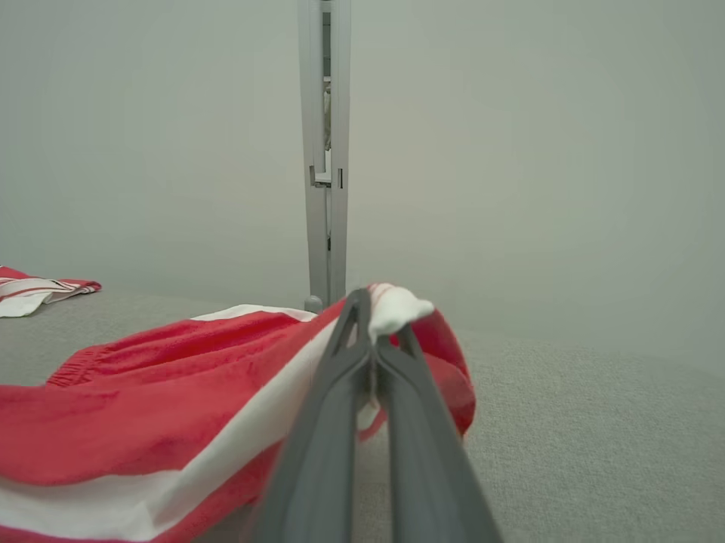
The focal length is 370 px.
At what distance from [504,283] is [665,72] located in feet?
1.30

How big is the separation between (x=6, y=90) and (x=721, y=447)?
3.913 feet

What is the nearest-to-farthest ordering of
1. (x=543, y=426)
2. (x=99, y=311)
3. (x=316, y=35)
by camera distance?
(x=543, y=426) → (x=99, y=311) → (x=316, y=35)

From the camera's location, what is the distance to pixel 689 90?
528 mm

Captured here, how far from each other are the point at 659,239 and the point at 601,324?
0.586 ft

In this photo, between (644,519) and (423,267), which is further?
(423,267)

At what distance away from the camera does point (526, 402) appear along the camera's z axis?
326 millimetres

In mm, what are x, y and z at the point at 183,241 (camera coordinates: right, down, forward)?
(-373, -62, 769)

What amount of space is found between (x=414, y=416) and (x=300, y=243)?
0.68 metres

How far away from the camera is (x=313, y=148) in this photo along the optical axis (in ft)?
2.15

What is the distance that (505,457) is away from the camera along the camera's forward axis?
27.1cm

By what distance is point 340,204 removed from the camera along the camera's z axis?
27.09 inches

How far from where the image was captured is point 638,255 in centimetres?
63.2

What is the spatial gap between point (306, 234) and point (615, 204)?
53.7cm

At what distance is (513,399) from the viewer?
1.078 feet

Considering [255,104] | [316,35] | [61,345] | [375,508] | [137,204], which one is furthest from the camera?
[137,204]

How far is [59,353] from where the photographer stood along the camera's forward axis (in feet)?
1.17

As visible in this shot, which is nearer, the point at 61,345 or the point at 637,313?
the point at 61,345

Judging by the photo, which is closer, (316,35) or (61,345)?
(61,345)

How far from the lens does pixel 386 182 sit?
0.66m

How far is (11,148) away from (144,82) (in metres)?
0.37

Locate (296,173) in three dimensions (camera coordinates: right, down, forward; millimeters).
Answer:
(-120, -179, 675)

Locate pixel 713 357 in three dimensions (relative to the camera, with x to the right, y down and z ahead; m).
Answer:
(0.656, 0.160, 0.678)
